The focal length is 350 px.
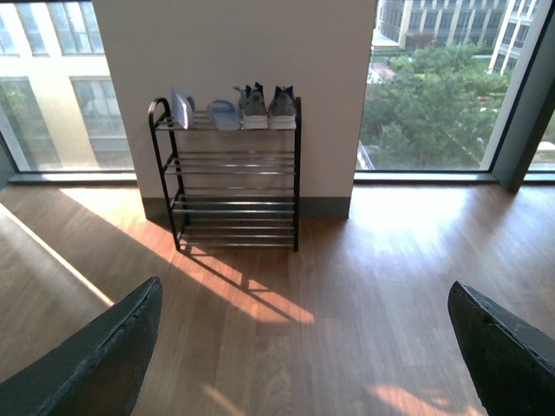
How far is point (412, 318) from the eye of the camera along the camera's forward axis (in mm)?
1048

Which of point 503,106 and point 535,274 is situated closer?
point 535,274

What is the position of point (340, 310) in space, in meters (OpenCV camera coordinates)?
(0.195, 0.307, 1.072)

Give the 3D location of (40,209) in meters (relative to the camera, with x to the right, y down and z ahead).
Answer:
(-1.100, -0.013, 1.585)

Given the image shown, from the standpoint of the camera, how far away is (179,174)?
1370mm

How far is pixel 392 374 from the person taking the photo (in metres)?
0.900

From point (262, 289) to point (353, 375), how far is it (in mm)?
387

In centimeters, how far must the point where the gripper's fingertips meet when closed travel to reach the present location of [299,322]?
98.3

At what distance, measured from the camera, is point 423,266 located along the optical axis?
1244 mm

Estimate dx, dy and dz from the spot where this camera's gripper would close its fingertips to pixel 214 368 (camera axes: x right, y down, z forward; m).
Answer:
(-0.175, 0.393, 0.810)

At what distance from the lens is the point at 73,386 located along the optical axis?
0.206 feet

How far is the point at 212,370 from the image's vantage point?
2.971 ft

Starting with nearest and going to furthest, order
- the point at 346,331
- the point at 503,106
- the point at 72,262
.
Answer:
the point at 346,331, the point at 72,262, the point at 503,106

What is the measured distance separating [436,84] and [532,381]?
1752 mm

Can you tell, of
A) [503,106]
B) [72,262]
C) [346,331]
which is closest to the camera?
[346,331]

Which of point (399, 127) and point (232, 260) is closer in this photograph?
point (232, 260)

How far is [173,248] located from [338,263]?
2.053ft

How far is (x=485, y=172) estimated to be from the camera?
5.945ft

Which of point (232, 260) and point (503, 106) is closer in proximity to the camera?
point (232, 260)

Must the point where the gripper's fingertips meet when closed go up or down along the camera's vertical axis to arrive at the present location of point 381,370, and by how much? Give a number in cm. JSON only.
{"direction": "down", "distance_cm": 39.7}

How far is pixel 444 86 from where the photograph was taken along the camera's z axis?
1.570m

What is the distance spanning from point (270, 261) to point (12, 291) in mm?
864

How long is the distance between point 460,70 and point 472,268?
2.942 feet

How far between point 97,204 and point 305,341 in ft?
3.935

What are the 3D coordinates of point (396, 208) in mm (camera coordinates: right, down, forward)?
(547, -17, 1584)

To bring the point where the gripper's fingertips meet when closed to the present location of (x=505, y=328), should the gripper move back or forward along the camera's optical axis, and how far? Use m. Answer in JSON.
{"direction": "back", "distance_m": 0.022}

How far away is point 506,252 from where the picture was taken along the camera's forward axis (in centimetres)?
131.2
